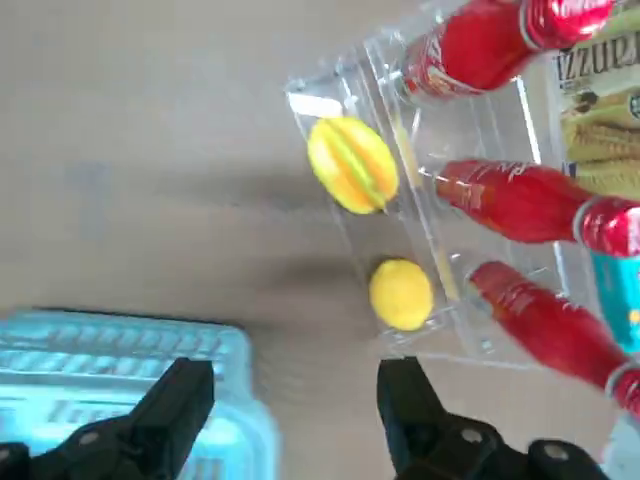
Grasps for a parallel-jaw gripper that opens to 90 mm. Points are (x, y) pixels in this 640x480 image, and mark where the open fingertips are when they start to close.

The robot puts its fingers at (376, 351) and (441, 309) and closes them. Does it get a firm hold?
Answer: No

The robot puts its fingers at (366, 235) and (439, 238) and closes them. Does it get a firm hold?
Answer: No

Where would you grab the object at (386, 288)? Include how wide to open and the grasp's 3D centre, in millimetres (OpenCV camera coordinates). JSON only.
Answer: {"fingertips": [[366, 314], [430, 266]], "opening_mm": 89, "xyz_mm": [83, 52, 428]}

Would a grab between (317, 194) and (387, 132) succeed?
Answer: Yes

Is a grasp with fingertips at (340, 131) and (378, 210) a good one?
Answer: No

